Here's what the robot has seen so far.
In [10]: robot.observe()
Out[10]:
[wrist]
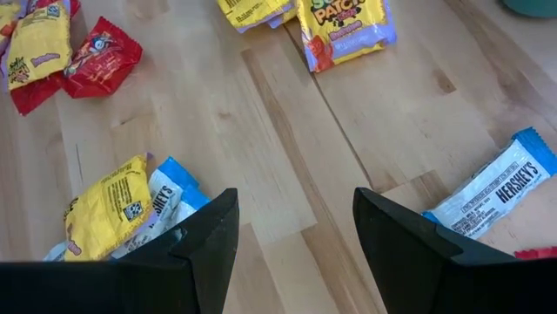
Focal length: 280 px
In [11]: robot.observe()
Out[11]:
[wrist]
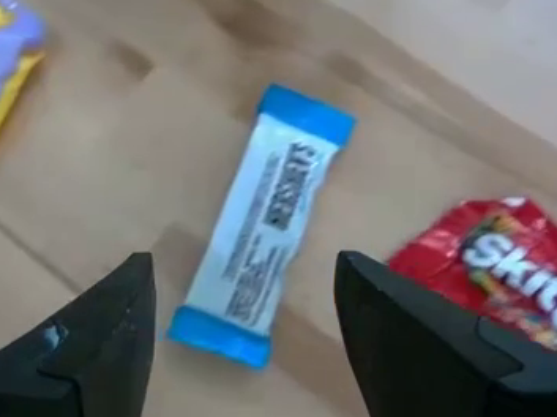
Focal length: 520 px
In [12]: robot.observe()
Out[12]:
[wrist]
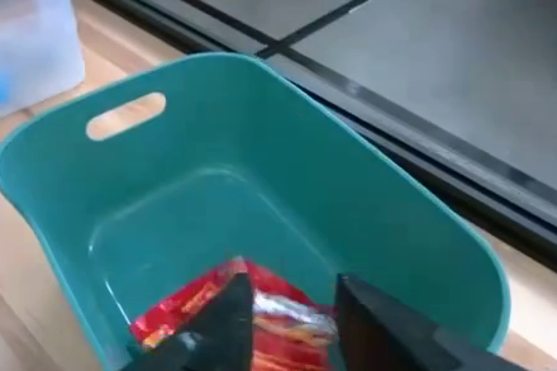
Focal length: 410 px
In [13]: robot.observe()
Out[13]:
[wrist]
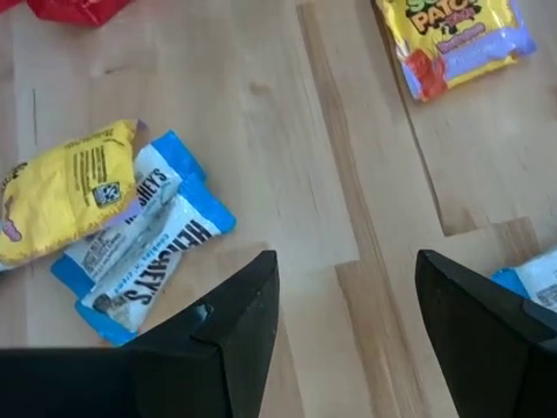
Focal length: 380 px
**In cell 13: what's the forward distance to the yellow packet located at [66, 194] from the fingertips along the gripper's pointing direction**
7.0cm.

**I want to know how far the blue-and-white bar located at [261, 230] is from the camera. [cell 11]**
17.0cm.

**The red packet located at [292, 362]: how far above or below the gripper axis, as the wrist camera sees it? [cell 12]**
Down 6.6cm.

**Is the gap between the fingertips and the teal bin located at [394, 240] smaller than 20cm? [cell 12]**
Yes.

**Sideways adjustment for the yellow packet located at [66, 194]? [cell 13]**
Left 13.0cm.

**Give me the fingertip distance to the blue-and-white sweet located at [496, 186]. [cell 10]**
13.5cm.

